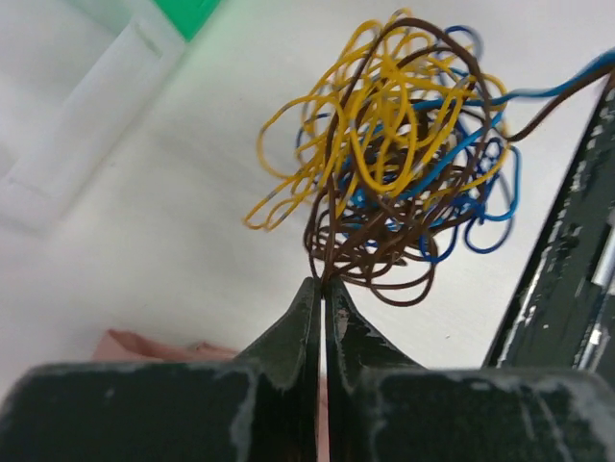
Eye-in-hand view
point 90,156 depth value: 21.6 cm
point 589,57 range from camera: 31.1 cm
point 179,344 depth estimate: 24.3 cm
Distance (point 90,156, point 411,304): 20.7 cm
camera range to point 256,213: 25.6 cm
